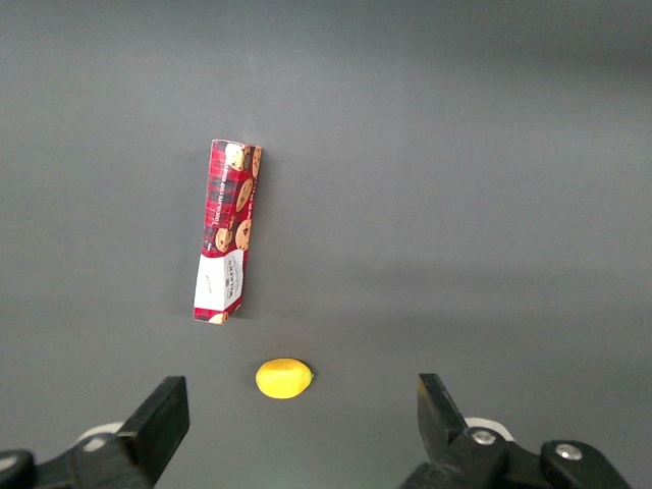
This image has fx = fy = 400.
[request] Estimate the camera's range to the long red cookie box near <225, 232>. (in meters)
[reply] 0.493 m
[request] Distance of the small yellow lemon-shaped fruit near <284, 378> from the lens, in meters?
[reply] 0.572 m
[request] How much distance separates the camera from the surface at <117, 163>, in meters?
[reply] 0.541 m
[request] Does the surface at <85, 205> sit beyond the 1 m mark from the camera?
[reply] nope
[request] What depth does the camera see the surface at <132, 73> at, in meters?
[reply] 0.518 m
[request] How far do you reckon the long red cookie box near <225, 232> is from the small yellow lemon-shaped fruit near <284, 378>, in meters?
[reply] 0.232 m
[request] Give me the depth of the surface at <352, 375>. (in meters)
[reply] 0.614 m
